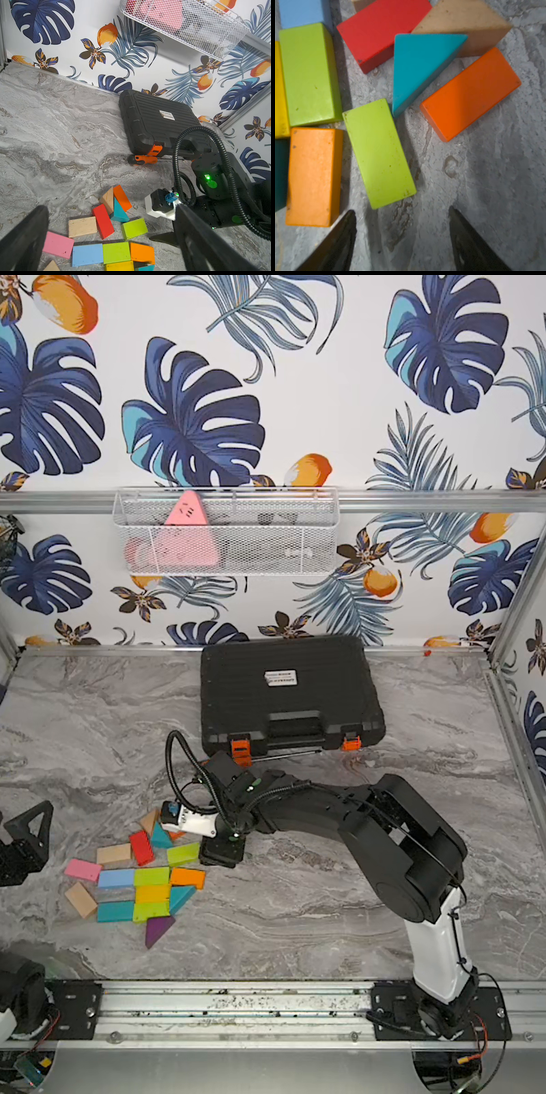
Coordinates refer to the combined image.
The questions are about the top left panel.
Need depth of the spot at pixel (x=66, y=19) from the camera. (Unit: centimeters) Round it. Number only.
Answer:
50
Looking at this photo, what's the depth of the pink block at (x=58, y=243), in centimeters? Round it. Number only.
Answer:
28
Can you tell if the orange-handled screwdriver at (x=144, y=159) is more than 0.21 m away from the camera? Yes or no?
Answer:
Yes
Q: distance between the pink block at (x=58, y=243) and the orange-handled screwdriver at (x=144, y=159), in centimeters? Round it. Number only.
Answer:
31
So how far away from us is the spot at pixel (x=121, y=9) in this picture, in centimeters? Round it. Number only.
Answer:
41
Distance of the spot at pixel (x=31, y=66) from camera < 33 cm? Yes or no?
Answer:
No
